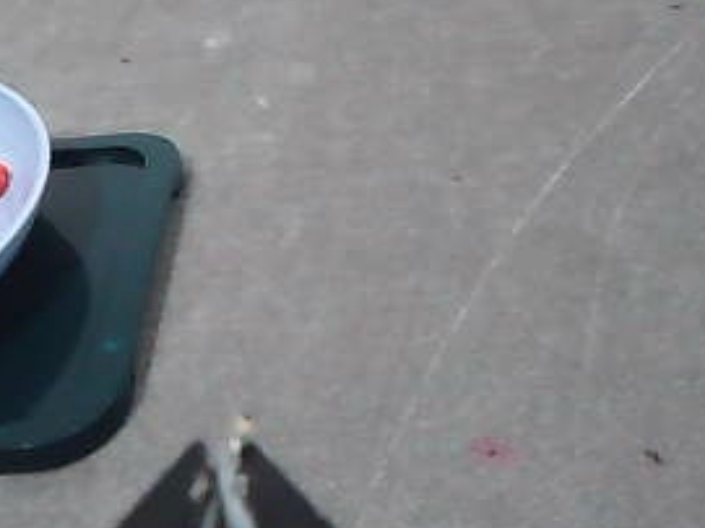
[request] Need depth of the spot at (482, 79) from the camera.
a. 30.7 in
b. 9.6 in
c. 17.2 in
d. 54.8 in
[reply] c
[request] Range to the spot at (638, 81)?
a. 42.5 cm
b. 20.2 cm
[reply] a
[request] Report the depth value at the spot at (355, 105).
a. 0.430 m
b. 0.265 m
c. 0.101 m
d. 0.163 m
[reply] a
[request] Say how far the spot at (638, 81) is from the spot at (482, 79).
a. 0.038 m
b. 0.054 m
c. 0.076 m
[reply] b
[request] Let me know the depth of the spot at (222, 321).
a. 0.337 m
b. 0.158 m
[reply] a
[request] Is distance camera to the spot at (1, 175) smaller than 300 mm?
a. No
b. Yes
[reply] a
